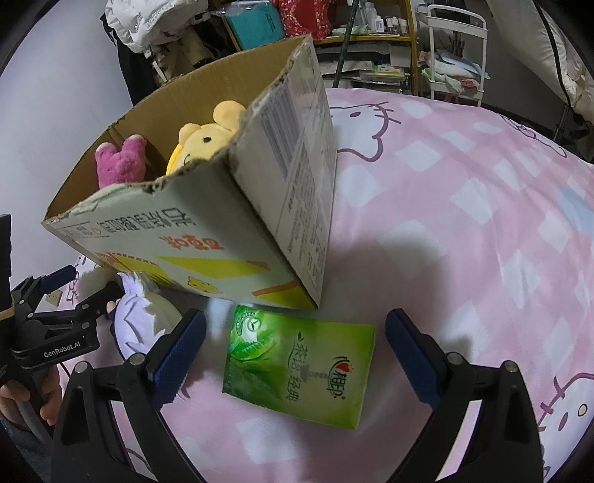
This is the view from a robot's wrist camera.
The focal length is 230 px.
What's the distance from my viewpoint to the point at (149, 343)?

94 mm or so.

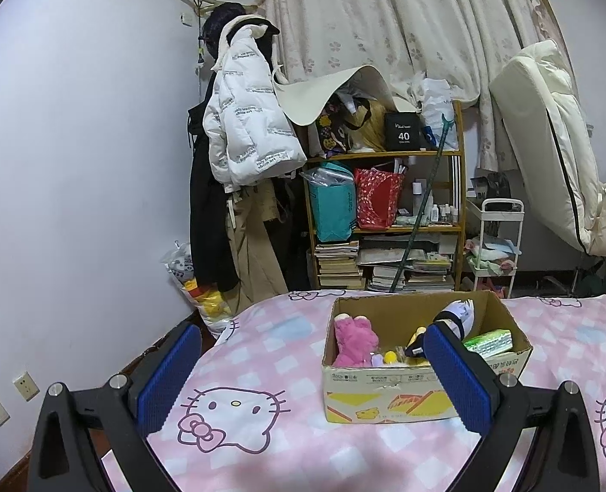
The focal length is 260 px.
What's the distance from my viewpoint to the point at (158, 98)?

994 mm or so.

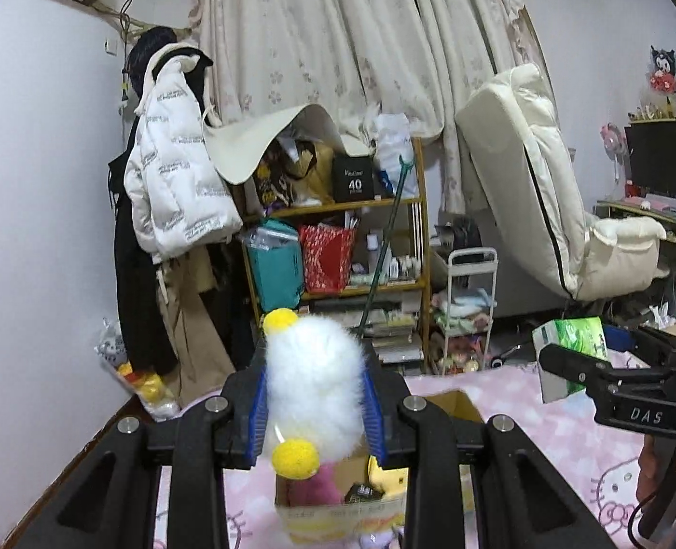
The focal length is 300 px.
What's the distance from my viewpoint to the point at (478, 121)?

868 mm or so.

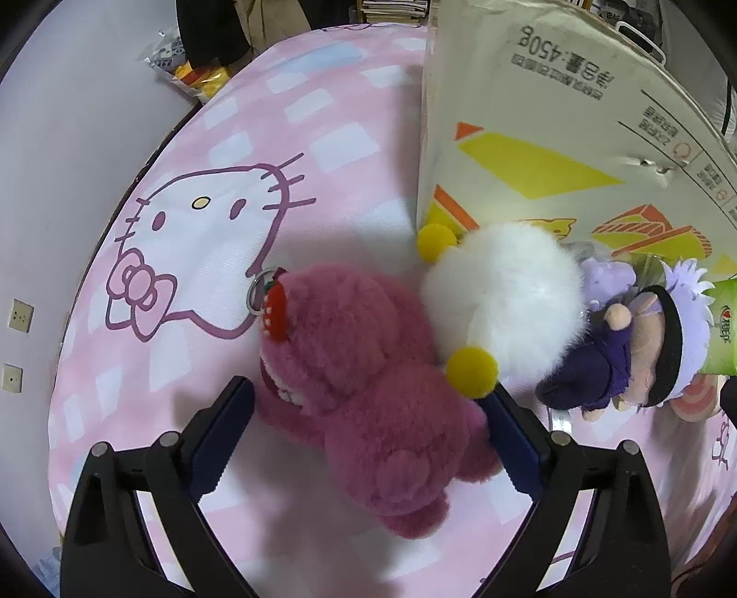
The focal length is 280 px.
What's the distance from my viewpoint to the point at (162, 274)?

148 mm or so.

